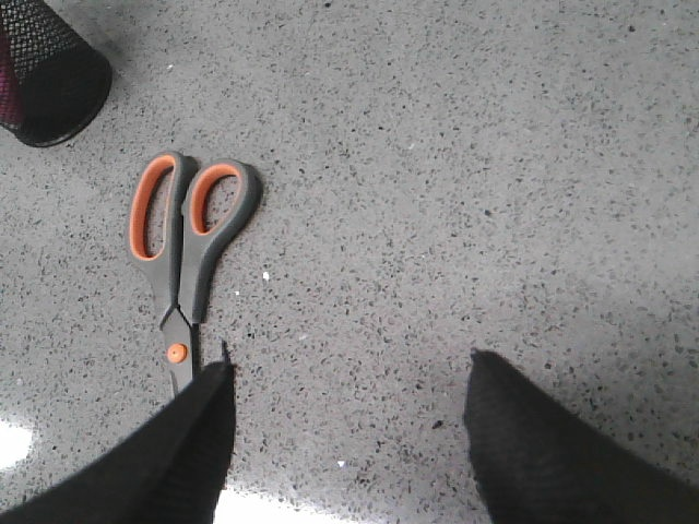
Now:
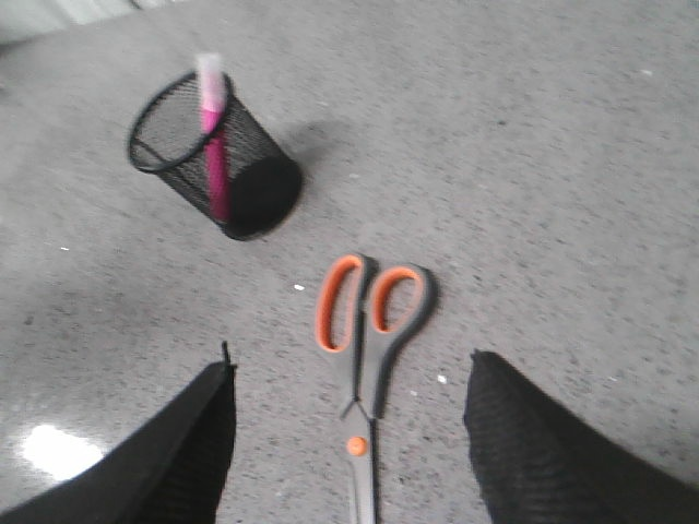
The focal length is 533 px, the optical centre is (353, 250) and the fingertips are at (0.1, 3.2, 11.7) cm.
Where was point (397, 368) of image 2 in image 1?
[219, 270]
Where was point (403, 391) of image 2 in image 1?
[226, 292]
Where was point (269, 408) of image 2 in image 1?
[81, 328]
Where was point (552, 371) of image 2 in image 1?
[369, 255]
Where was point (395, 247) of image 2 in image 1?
[216, 143]
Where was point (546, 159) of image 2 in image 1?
[370, 43]
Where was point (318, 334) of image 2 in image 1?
[133, 244]
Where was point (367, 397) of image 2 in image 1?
[187, 303]
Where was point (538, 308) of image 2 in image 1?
[359, 196]
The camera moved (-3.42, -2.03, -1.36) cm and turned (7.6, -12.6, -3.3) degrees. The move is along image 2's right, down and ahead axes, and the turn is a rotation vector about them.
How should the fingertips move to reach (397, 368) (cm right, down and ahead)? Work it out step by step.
In image 1: (219, 270)
Lens distortion: small
Corrected for the turn = (219, 270) rotated by (-7.6, 12.6, 3.3) degrees = (335, 336)
Shift in x = 335 − 397 = -62 px
Pixels from centre = 335 − 353 = -18 px
Depth = (focal length × move right − pixels from centre × move ahead) ÷ shift = (533 × (-3.42) − (-18) × (-1.36)) ÷ (-62) = (-1822.86 − 24.48) ÷ (-62) = -1847.34 ÷ (-62) = 29.8 cm
Right of the camera = (x − centre x) × depth ÷ focal length = (397 − 353) × 29.8 ÷ 533 = 2.5 cm
Down from the camera = (y − centre y) × depth ÷ focal length = (368 − 250) × 29.8 ÷ 533 = 6.6 cm
Offset = (right, down, depth) − fingertips = (2.5, 6.6, 29.8) − (0.1, 3.2, 11.7) = (2.4, 3.4, 18.1) cm
Would closing now pinch that exact spot? no
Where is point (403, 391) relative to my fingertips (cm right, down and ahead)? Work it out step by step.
In image 1: (226, 292)
Lens distortion: small
Corrected for the turn = (226, 292) rotated by (-7.6, 12.6, 3.3) degrees = (340, 358)
Shift in x = 340 − 403 = -63 px
Pixels from centre = 340 − 353 = -13 px
Depth = (focal length × move right − pixels from centre × move ahead) ÷ shift = (533 × (-3.42) − (-13) × (-1.36)) ÷ (-63) = (-1822.86 − 17.68) ÷ (-63) = -1840.54 ÷ (-63) = 29.2 cm
Right of the camera = (x − centre x) × depth ÷ focal length = (403 − 353) × 29.2 ÷ 533 = 2.7 cm
Down from the camera = (y − centre y) × depth ÷ focal length = (391 − 250) × 29.2 ÷ 533 = 7.7 cm
Offset = (right, down, depth) − fingertips = (2.7, 7.7, 29.2) − (0.1, 3.2, 11.7) = (2.6, 4.5, 17.5) cm
Would closing now pinch that exact spot? no
